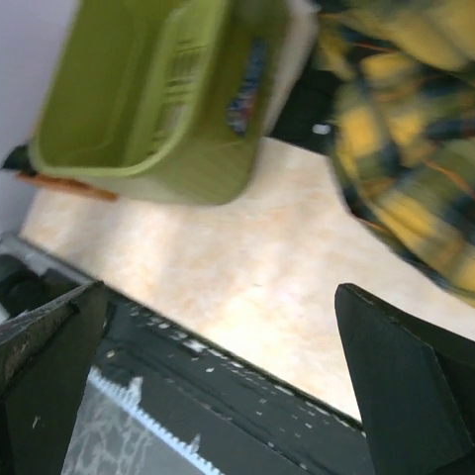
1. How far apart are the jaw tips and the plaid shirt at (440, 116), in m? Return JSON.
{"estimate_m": 0.302}
